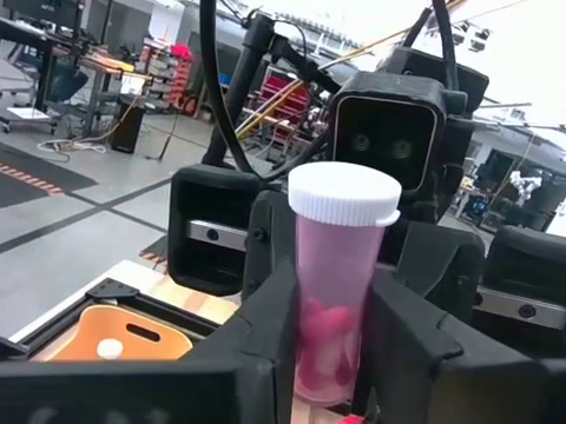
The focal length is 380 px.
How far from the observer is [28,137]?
3607 mm

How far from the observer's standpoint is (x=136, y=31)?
15.188 ft

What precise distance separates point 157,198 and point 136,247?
0.969 metres

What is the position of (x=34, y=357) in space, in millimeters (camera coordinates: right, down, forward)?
(-299, 176, 464)

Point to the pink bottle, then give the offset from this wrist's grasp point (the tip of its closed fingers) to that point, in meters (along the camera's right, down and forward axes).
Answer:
(340, 254), offset (-0.001, -0.011, -0.027)

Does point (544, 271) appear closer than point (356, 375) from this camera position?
No

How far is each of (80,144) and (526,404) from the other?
4.498m

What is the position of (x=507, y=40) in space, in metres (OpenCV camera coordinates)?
(2.692, -2.055, 4.466)

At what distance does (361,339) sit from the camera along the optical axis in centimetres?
9.6

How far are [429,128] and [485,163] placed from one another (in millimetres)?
5639

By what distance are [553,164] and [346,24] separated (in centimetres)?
317.1

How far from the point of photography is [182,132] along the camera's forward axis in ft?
17.752

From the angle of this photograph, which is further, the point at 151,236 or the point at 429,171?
the point at 151,236

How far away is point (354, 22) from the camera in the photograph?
4.608m

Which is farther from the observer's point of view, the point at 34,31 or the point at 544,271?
the point at 34,31

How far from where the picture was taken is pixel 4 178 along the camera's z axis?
271.0 centimetres

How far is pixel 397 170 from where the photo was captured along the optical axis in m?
0.174

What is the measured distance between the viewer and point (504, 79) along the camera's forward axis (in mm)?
4615
